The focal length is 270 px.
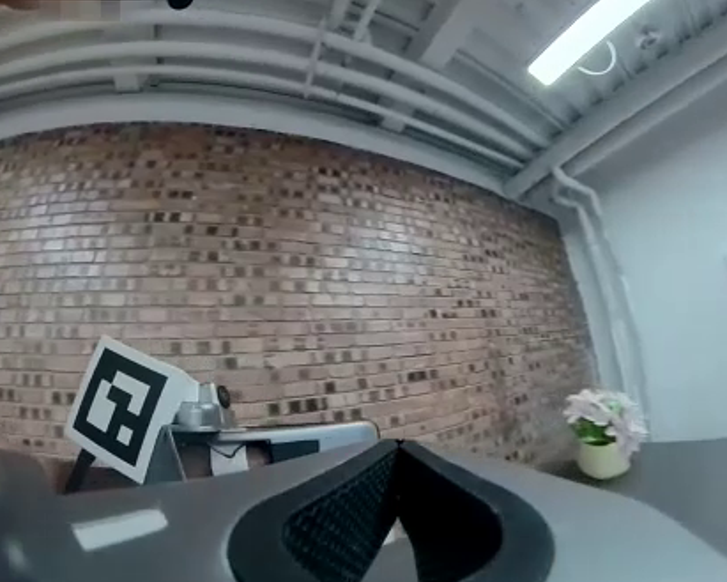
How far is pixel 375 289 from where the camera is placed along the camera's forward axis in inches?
49.26

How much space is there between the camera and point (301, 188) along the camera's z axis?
1.301 meters

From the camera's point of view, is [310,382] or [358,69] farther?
[358,69]

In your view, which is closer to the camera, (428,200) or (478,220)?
(428,200)

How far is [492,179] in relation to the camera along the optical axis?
78.19 inches

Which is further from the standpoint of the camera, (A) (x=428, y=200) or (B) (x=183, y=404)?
(A) (x=428, y=200)

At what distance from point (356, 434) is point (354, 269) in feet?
3.644

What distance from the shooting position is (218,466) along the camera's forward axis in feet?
0.407

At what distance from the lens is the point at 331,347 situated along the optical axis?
1084 millimetres

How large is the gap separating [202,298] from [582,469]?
1.324 m

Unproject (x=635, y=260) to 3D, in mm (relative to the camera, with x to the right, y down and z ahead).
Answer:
(2118, -294, 1468)

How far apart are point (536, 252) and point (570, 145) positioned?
0.873 metres

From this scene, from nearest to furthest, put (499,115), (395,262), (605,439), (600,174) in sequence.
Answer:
(605,439) < (395,262) < (499,115) < (600,174)

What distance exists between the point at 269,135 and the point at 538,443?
238.5 centimetres

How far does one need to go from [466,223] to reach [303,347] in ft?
4.228

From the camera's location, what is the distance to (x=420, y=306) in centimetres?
130.3

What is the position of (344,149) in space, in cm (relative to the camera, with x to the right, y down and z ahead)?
(-12.8, -83.1, 149.9)

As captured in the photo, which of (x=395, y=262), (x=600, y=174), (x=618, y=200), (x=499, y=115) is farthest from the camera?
(x=600, y=174)

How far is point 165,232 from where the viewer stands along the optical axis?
100.4 cm

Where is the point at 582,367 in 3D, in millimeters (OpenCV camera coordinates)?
(1774, 599, 1676)

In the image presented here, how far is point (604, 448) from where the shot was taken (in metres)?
0.374

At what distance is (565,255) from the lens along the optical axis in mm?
2111

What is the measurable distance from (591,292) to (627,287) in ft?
1.513
